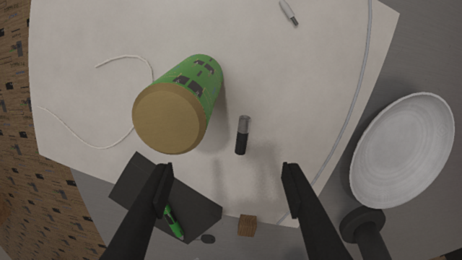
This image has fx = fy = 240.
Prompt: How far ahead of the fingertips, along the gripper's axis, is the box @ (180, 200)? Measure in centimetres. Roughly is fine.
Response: 14 centimetres

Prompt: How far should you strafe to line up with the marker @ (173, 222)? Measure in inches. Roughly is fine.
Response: Left: 3 inches

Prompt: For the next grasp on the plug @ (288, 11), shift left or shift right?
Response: Right

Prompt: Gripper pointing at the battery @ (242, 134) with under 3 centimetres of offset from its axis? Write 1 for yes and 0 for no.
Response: 0

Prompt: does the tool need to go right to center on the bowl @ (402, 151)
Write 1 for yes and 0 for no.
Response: 1

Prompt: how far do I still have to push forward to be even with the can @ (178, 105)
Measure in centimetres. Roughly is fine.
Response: 3 centimetres

